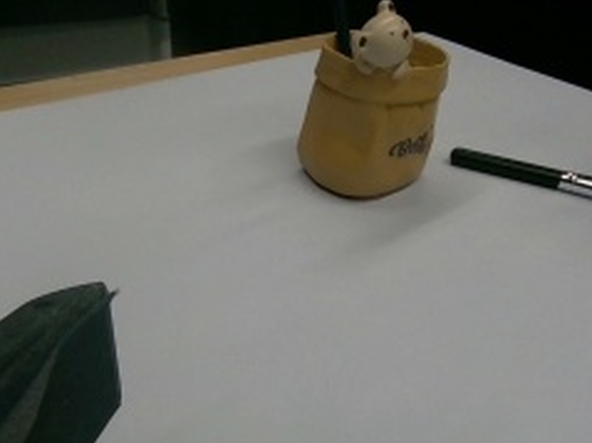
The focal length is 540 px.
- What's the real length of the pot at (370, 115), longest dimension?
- It's about 9.9 centimeters long.
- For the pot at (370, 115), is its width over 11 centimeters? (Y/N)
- N
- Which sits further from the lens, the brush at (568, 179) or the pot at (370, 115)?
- I'd go with the brush.
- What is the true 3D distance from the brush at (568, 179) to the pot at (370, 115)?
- 15.2 centimeters
